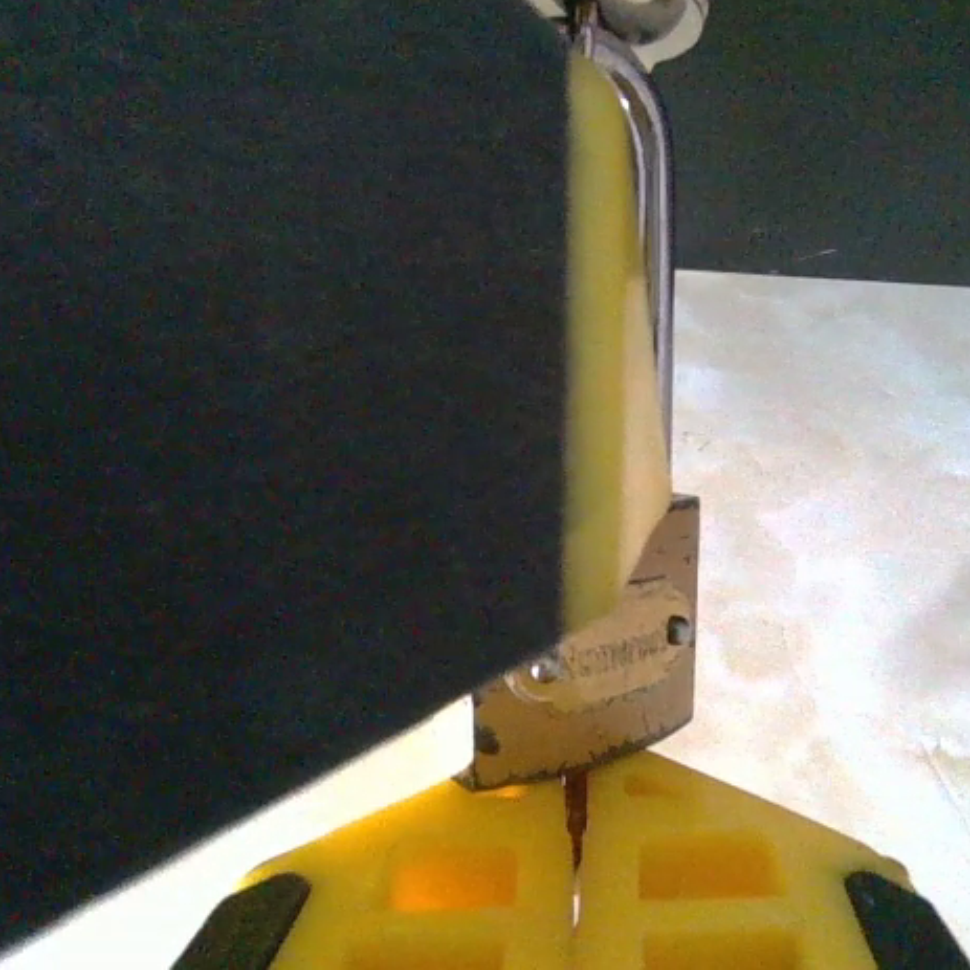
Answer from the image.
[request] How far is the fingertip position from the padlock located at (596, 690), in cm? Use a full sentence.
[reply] The Euclidean distance from the gripper fingertips to the padlock located at (596, 690) is 2.0 centimeters.
